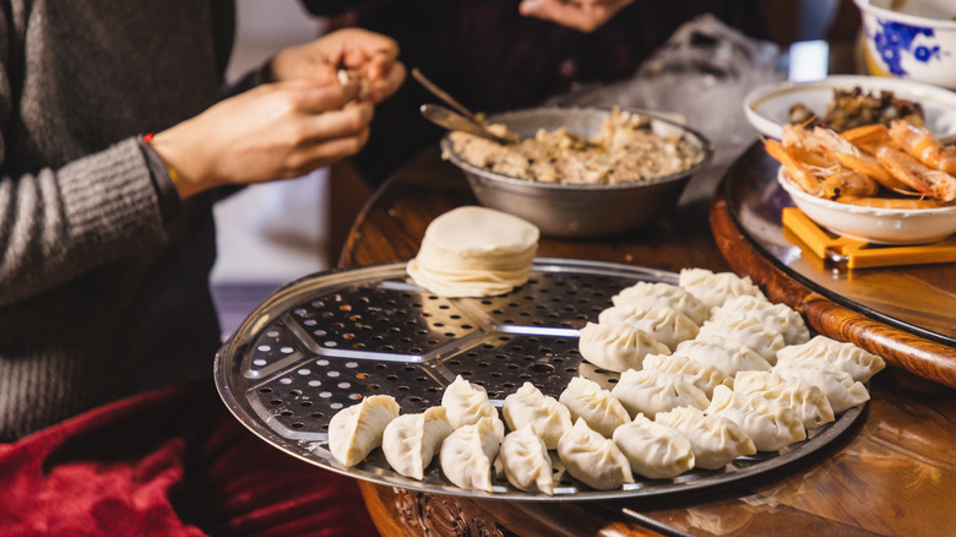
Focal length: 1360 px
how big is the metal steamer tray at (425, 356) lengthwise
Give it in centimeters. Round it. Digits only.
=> 44
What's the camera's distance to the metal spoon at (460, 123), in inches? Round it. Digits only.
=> 45
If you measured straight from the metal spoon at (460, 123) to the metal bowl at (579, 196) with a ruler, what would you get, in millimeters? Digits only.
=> 138
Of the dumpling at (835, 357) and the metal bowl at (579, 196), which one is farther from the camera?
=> metal bowl
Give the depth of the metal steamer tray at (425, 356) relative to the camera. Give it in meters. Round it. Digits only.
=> 0.92
